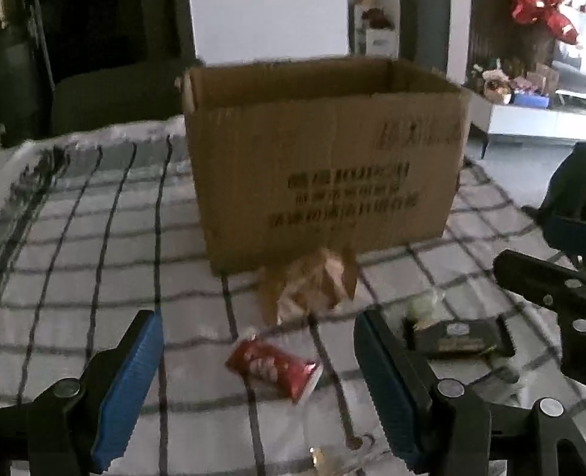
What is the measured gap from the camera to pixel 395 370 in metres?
0.088

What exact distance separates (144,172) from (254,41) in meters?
1.000

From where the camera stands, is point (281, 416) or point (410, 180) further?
point (410, 180)

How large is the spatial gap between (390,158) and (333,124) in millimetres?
58

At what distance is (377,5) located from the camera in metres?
3.233

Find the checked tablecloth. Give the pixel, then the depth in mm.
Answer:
(118, 234), 364 mm

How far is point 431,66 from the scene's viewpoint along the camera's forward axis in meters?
2.702

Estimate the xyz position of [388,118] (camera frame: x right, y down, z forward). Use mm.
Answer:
(71, -86, 254)

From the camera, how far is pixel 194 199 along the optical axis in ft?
1.368

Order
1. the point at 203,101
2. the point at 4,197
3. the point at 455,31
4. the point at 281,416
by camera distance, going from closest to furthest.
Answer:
the point at 281,416, the point at 203,101, the point at 4,197, the point at 455,31

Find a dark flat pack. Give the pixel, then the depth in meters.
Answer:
(458, 339), 0.246 meters

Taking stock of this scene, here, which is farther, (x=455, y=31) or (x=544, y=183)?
(x=455, y=31)

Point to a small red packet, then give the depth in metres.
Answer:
[272, 365], 0.227 metres

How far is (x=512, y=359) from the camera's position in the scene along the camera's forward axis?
233 millimetres

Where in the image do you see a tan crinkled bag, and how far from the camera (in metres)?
(311,285), 0.269 metres

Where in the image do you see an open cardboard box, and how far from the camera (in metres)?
[326,162], 0.265 metres

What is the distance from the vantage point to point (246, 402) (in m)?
0.222

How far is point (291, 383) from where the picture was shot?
0.220 metres

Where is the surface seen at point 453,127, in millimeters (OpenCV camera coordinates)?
(132, -88, 271)

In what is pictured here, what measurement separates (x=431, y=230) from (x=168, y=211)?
0.918 ft

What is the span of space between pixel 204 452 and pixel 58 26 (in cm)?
168.7

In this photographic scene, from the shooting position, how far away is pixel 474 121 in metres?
2.125
